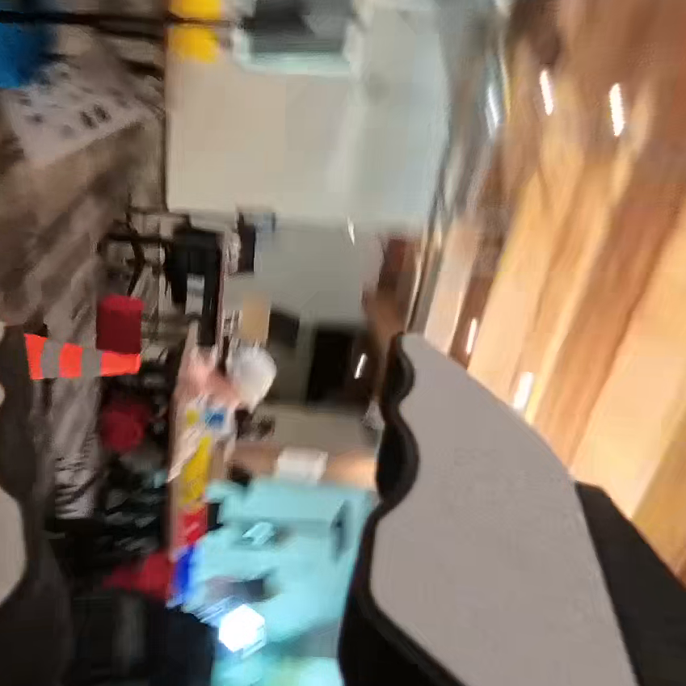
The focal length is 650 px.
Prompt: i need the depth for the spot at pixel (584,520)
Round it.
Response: 0.1 m.

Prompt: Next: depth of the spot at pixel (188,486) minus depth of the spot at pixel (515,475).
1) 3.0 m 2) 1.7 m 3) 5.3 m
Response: 1

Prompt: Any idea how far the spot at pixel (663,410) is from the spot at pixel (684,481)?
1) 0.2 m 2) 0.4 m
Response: 2

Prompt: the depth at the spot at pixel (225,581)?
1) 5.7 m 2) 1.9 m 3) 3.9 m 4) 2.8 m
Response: 3

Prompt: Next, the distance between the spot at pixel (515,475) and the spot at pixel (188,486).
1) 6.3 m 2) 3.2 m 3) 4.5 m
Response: 2

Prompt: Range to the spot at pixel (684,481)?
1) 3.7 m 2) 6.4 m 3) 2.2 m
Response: 1

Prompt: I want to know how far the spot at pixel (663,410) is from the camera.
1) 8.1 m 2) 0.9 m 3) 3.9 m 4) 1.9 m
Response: 3

